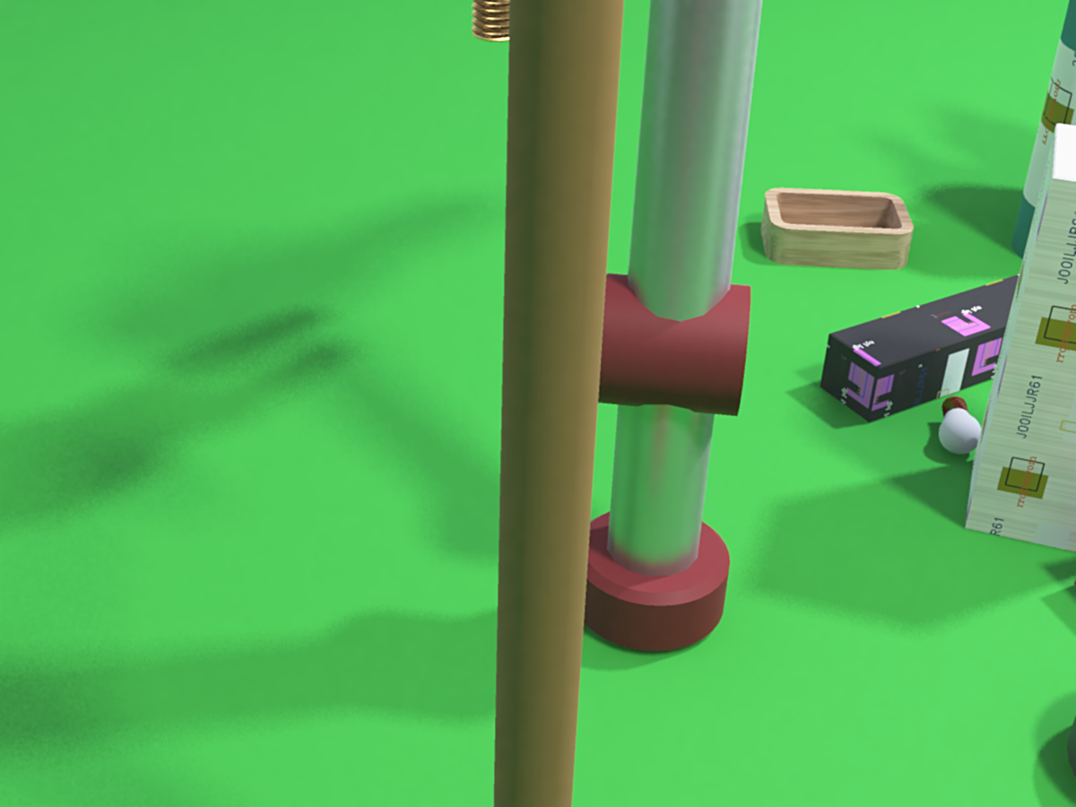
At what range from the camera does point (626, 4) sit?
144.0 centimetres

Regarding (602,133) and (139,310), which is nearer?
(602,133)

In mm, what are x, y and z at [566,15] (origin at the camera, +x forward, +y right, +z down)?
(283, 6, -77)

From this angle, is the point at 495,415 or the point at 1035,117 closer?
the point at 495,415

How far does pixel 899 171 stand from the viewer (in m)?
1.110

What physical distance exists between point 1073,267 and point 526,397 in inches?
15.64

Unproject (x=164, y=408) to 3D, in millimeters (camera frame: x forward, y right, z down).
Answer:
(802, -211, 3)

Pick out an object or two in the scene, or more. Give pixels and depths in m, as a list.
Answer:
- tray [836, 238]: 0.959 m
- bulb [958, 427]: 0.775 m

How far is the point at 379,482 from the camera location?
0.749 m

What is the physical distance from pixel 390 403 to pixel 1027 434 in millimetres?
346

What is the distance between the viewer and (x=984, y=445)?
70.9 cm

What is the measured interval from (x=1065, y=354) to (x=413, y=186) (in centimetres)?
53.9

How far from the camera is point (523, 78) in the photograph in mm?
294

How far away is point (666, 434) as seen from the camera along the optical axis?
596mm

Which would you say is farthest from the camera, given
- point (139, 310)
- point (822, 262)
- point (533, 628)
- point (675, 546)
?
point (822, 262)

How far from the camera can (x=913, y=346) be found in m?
0.810

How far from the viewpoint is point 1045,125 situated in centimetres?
94.7

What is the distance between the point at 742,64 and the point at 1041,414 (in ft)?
0.853
